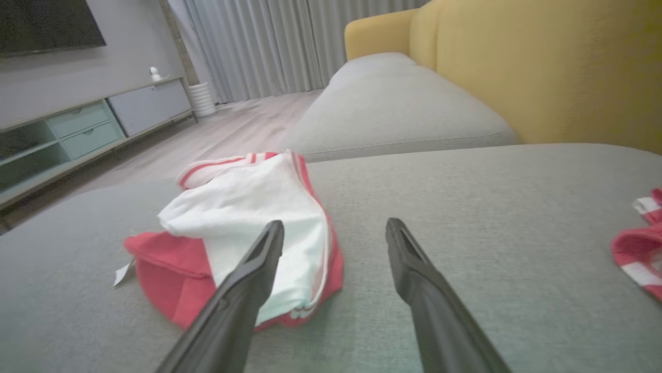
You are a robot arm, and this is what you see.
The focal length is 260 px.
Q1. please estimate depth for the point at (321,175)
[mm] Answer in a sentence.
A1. Along the camera's viewing axis, the point at (321,175) is 355 millimeters out.

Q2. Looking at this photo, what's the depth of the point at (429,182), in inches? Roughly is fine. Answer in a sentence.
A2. Along the camera's viewing axis, the point at (429,182) is 12 inches out.

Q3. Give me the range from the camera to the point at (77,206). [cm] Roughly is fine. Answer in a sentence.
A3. The distance from the camera to the point at (77,206) is 43 centimeters.

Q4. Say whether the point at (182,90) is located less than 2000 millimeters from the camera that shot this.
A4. nope

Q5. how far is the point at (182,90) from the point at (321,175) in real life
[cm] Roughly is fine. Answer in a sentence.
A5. The distance of the point at (321,175) from the point at (182,90) is about 300 centimeters.

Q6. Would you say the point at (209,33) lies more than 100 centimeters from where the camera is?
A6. yep

